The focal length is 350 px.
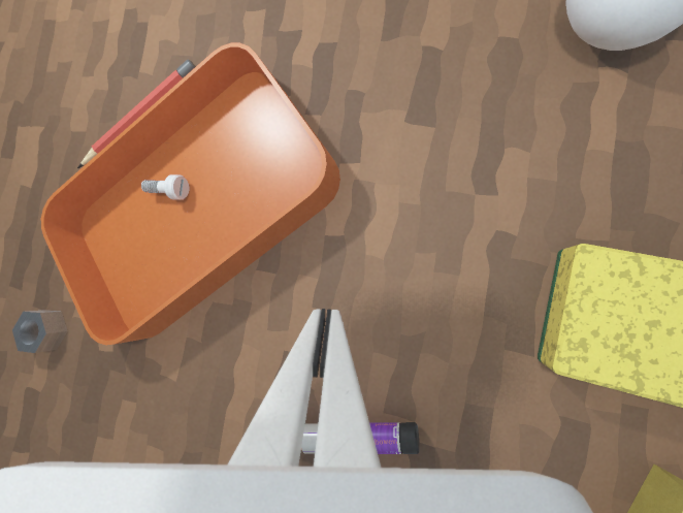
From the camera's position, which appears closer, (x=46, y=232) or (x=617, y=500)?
(x=617, y=500)

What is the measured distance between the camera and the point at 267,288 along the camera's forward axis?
0.843 feet

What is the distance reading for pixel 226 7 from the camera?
0.289 metres

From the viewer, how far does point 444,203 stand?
22.8cm

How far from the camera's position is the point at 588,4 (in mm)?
177

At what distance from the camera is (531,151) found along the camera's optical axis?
0.711 ft

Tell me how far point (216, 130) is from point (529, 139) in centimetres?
23.0

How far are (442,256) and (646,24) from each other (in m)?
0.158

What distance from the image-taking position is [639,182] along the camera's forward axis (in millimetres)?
200

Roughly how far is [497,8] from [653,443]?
0.927 ft

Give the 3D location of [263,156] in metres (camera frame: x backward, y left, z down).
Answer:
(-0.264, 0.059, -0.076)

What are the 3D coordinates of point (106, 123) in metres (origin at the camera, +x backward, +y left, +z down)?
(-0.312, 0.207, -0.118)

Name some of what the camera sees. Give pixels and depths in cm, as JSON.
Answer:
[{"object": "pencil", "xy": [139, 109], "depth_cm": 29.1}, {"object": "ball", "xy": [633, 5], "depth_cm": 16.4}, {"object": "nut", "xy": [47, 330], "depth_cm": 28.8}, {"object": "bolt", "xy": [170, 186], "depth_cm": 26.1}, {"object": "sponge", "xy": [638, 325], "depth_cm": 16.8}, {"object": "tray", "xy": [224, 203], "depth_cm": 26.9}]

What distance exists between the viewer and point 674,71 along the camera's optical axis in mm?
199

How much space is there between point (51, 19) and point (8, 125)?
0.364ft

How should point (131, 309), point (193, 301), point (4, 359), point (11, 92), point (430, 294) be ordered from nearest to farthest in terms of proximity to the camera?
point (430, 294) < point (193, 301) < point (131, 309) < point (4, 359) < point (11, 92)

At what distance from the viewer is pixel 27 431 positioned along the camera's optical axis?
0.304 metres

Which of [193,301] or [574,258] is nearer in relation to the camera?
[574,258]
